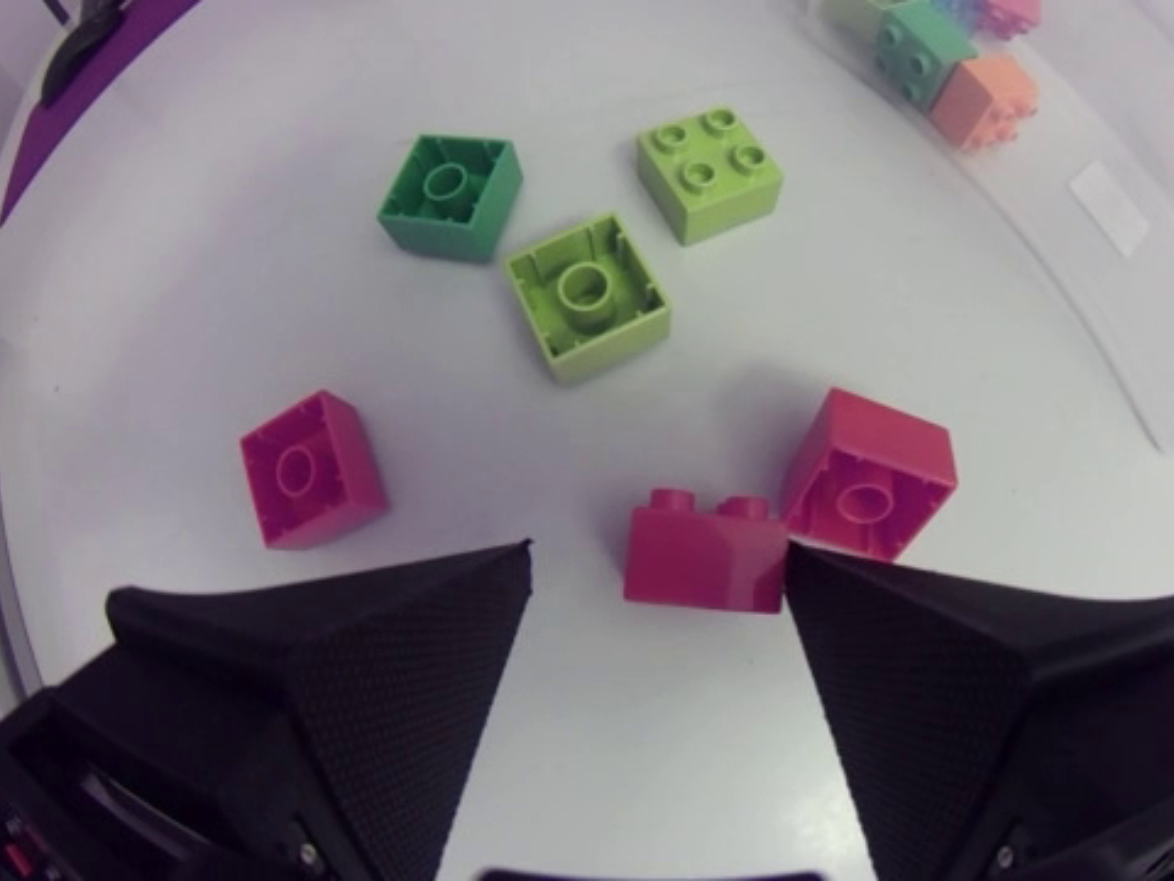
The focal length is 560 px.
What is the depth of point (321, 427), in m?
0.129
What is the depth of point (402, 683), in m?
0.061
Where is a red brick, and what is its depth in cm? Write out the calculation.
Position in the image: (705, 551)
Opposite edges: (626, 542), (784, 560)
Size in the image = sqrt((784 - 626)^2 + (560 - 542)^2) = 159 px
Actual size ≈ 3.2 cm
Distance from the camera = focal length * actual size / size in the image = 560 * 3.2 / 159 = 11.3 cm
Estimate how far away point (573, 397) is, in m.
0.146
